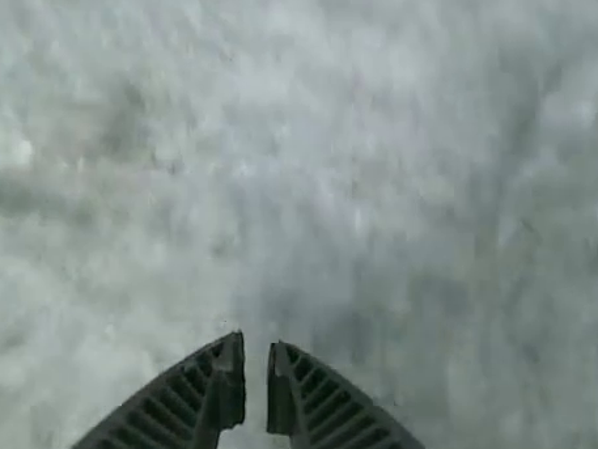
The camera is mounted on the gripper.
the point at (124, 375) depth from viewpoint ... 14 cm
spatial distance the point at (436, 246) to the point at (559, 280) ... 3 cm
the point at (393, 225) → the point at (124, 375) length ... 7 cm
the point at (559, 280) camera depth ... 14 cm
